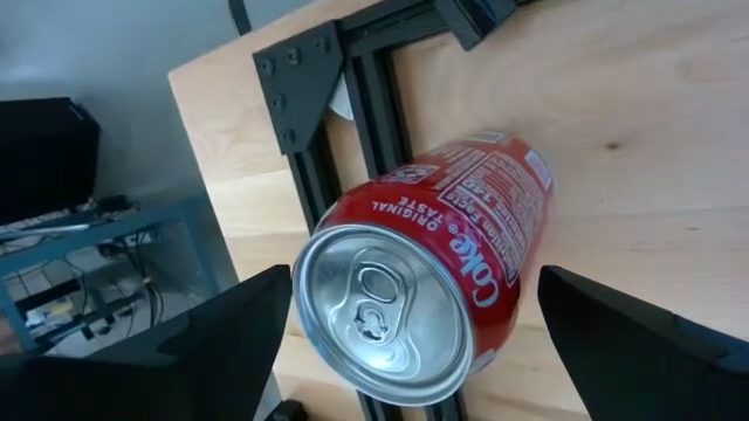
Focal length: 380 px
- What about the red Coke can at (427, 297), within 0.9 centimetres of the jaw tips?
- No.
